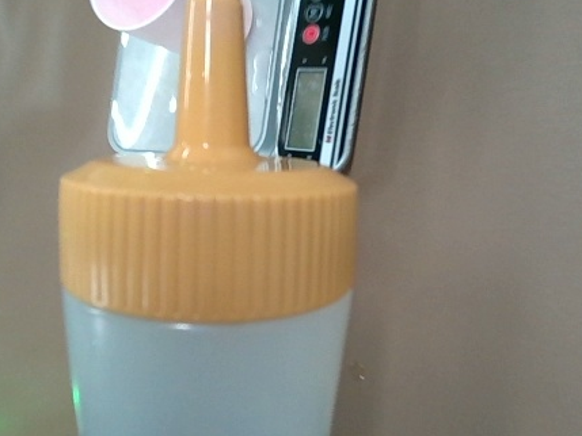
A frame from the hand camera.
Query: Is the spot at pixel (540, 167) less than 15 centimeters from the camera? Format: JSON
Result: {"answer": false}
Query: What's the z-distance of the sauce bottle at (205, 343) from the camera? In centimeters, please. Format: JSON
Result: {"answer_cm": 7.4}
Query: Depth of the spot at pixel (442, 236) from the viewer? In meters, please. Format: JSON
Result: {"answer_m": 0.323}
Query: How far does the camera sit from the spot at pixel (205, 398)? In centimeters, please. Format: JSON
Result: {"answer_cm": 7.6}
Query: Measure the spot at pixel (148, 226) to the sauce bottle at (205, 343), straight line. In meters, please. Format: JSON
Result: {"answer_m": 0.018}
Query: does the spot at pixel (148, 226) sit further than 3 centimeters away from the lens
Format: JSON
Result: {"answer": true}
